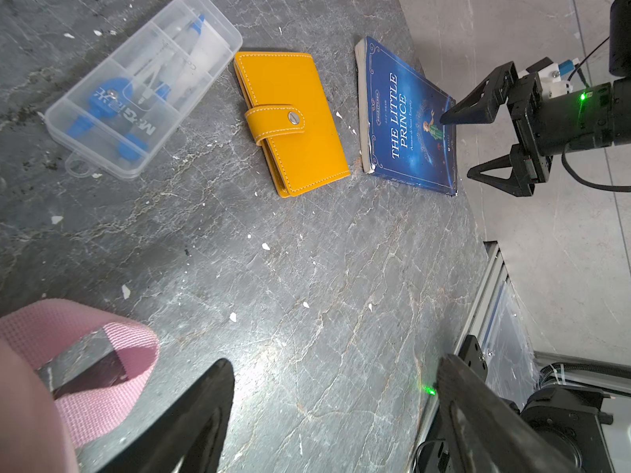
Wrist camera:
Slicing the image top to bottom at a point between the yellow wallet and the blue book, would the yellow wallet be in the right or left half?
left
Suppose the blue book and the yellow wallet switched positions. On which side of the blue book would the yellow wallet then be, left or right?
right
